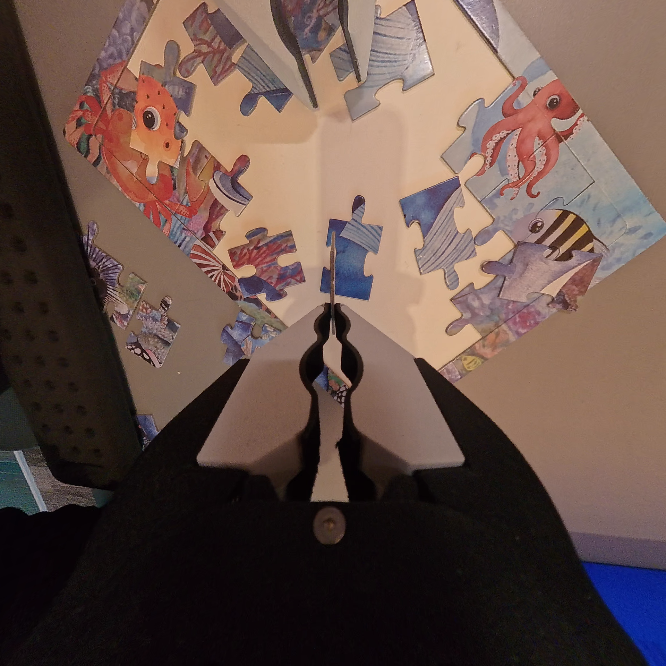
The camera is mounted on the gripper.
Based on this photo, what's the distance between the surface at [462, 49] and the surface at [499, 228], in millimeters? 92 millimeters
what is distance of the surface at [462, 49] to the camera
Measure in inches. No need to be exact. 6 inches
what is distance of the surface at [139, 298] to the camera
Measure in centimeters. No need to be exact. 22 centimeters
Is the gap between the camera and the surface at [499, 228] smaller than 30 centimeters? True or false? true
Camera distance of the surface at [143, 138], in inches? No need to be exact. 7 inches
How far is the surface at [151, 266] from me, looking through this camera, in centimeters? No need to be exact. 21 centimeters
